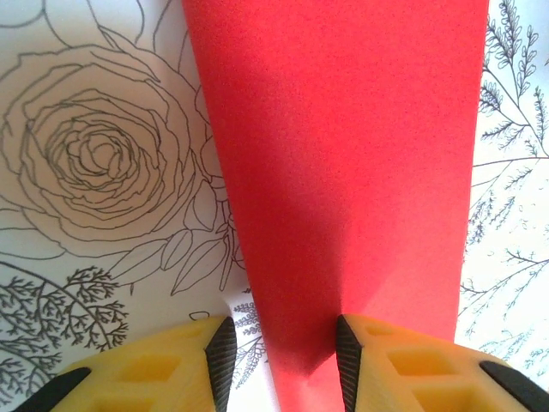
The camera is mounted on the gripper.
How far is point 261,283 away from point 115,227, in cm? 3.9cm or so.
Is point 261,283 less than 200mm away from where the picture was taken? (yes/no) yes
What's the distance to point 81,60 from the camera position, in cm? Estimated at 5.9cm.
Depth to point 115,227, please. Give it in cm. I'd say 7.0cm.
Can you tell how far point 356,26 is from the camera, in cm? Roughly 7.8cm.
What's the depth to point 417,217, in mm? It's roughly 111mm from the lens.
